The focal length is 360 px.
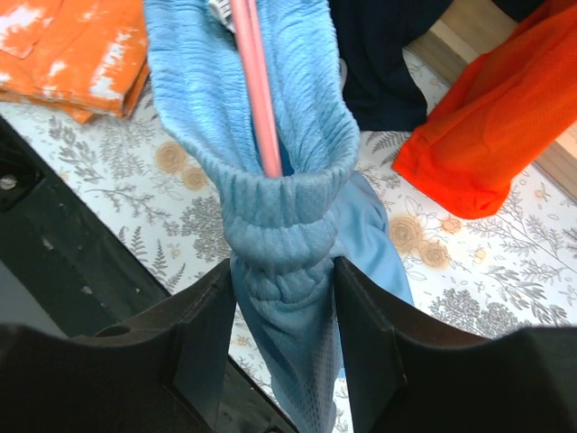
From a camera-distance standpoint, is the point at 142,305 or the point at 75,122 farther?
the point at 75,122

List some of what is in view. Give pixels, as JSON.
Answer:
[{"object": "hanger", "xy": [257, 90]}]

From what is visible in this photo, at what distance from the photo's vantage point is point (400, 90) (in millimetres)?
372

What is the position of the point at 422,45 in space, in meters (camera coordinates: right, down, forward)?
(0.154, -0.201, 0.404)

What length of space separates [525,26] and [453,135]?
0.168 meters

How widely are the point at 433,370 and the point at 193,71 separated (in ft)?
0.351

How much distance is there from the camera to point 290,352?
0.137 m

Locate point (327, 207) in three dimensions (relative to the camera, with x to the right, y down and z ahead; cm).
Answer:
(1.2, -0.4, 11.2)

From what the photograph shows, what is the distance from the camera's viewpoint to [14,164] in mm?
436

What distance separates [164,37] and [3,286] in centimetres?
46.2

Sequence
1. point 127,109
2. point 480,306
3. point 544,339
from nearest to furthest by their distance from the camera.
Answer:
point 544,339 < point 480,306 < point 127,109

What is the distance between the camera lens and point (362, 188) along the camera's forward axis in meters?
0.397

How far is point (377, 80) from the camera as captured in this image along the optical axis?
359 millimetres

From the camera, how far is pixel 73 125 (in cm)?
44.4

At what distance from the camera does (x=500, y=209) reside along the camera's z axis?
1.310 ft

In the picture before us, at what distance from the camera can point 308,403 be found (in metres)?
0.152

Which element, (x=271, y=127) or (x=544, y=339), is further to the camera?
(x=271, y=127)

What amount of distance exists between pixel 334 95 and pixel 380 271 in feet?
0.894
